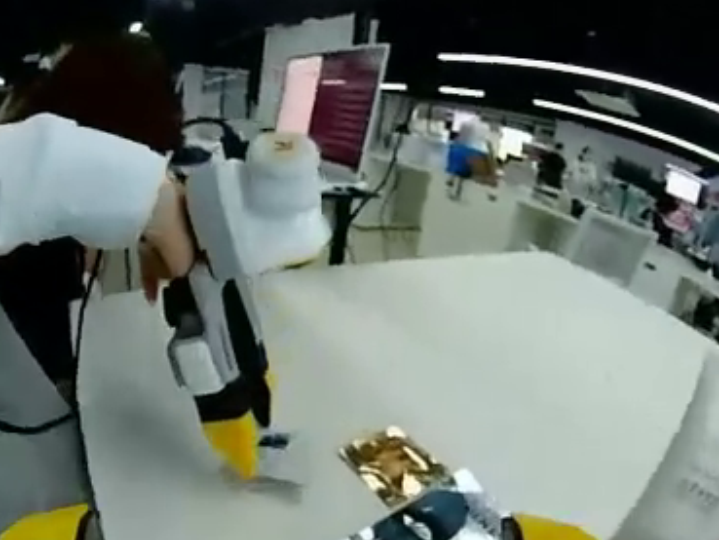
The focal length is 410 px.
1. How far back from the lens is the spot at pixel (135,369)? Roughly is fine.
13 inches
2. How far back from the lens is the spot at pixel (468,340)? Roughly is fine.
20 inches
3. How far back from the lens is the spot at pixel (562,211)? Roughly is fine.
99 inches
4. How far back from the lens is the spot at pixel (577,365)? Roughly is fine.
19 inches
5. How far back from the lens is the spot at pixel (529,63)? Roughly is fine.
174 inches
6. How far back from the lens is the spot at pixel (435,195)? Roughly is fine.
121 inches
